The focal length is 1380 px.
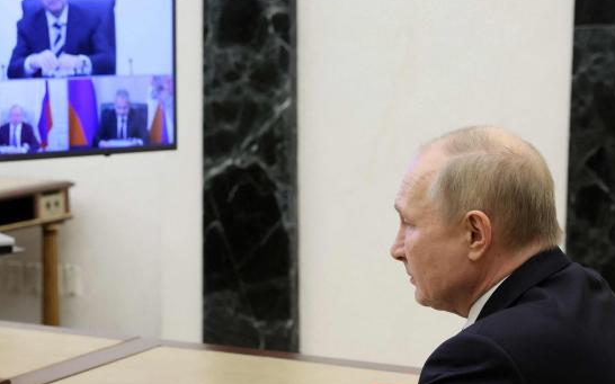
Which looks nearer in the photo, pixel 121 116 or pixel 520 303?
pixel 520 303

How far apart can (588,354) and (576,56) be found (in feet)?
8.41

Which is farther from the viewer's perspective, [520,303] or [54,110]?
[54,110]

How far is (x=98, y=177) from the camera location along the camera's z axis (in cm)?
569

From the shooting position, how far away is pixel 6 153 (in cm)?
311

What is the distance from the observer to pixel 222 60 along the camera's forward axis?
15.2 ft

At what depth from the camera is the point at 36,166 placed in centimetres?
587

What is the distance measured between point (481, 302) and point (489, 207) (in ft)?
0.44

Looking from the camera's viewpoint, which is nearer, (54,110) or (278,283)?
(54,110)

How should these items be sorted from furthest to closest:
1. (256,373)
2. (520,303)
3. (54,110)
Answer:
(54,110) → (256,373) → (520,303)

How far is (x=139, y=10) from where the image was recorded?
10.9 ft

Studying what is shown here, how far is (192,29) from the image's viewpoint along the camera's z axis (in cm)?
466

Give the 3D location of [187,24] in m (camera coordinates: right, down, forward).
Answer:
(-0.40, -0.57, 4.66)

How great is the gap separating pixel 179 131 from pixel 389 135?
761mm

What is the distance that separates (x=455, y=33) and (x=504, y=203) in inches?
101

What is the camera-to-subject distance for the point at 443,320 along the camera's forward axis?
4414mm

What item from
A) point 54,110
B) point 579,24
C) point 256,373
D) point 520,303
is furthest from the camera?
point 579,24

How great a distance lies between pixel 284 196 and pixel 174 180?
43cm

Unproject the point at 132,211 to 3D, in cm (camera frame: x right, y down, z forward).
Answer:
(-72, 8, 565)

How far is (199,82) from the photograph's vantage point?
468cm

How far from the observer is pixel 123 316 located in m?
5.72

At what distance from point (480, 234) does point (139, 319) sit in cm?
403

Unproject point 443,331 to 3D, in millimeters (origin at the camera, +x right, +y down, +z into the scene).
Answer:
(431, 444, 4421)
